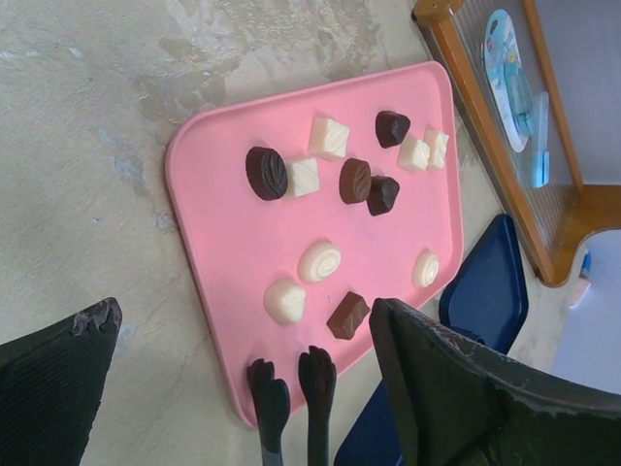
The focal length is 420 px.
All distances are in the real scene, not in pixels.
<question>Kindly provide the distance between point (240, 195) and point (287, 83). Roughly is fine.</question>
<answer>~3 inches.</answer>
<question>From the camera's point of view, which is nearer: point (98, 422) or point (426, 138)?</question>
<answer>Point (98, 422).</answer>
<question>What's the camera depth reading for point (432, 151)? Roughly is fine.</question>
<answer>~16 inches.</answer>
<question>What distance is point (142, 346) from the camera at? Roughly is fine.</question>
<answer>~9 inches.</answer>
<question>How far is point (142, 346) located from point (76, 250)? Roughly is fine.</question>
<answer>~3 inches.</answer>
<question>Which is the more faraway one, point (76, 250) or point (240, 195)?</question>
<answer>Point (240, 195).</answer>
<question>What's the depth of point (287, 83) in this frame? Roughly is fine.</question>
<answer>~11 inches.</answer>
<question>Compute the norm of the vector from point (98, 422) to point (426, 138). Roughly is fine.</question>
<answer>~14 inches.</answer>
